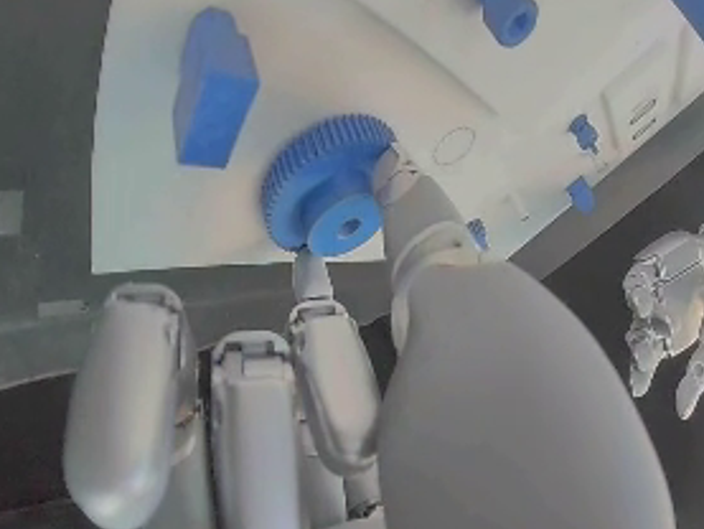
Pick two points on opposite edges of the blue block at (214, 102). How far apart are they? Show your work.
Physical span ~ 2.9 cm
Edge pixels: (207, 166), (226, 14)
Span in pixels = sqrt((226 - 207)**2 + (166 - 14)**2) = 153 px
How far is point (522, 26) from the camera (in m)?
0.075
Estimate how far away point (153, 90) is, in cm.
6.9
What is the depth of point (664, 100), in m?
0.199
